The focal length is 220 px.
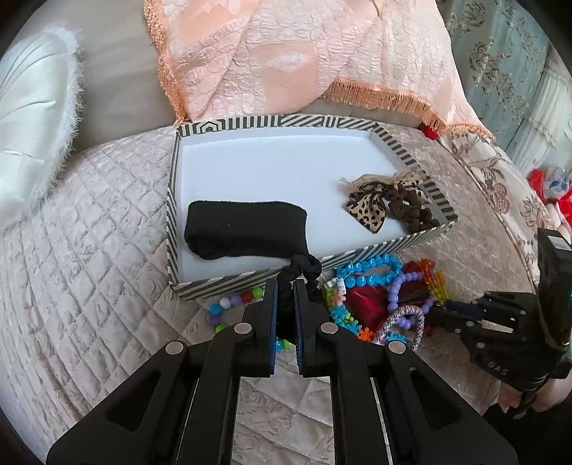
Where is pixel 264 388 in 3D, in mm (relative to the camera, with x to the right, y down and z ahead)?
(-14, 113, 133)

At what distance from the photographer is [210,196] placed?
9.00 inches

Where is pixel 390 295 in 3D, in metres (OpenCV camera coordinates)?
(0.090, 0.052, 0.165)

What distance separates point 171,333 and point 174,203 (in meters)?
0.121

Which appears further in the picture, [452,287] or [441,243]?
[441,243]

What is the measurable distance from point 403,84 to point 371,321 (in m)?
0.488

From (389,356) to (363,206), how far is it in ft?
0.660

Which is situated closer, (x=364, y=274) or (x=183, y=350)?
(x=183, y=350)

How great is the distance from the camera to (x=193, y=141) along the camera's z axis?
0.902 ft

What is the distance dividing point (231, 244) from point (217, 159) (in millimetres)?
144

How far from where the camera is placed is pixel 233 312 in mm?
166

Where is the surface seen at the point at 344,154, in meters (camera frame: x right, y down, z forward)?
(0.093, -0.121, 0.311)

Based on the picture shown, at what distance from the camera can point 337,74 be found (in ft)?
1.036

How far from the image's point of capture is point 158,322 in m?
0.150

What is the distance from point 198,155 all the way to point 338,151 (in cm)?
20.6

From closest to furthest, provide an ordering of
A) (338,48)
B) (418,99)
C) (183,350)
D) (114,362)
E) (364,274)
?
1. (183,350)
2. (114,362)
3. (364,274)
4. (338,48)
5. (418,99)

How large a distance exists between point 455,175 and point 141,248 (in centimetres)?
56.9

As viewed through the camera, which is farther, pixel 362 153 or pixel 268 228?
pixel 362 153

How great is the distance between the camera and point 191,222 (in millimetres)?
169

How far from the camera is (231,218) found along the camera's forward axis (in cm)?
18.1

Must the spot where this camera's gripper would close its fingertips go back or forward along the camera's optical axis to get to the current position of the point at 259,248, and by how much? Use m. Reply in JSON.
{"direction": "forward", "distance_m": 0.055}

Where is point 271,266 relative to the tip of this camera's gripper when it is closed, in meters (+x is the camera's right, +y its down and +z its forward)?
(-0.010, -0.007, 0.062)

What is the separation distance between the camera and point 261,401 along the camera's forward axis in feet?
0.415

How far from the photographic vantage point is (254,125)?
0.950ft

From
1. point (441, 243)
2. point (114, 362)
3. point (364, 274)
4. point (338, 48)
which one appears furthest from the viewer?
point (338, 48)

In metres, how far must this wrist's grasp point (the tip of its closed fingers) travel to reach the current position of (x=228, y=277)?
0.041

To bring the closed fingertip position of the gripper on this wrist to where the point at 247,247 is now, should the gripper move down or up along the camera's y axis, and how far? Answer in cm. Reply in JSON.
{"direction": "up", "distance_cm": 2.4}
